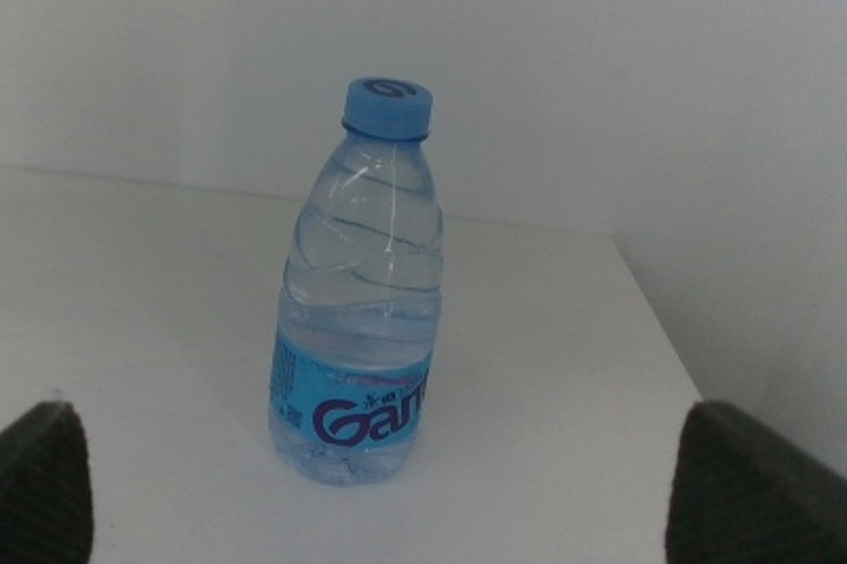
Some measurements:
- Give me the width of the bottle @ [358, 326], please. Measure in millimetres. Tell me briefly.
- The bottle @ [358, 326] has a width of 62 mm.
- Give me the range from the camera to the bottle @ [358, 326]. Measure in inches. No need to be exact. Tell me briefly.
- The z-distance from the camera to the bottle @ [358, 326] is 14 in.
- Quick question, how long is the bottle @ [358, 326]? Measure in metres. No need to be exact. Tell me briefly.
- The real-world length of the bottle @ [358, 326] comes to approximately 0.16 m.
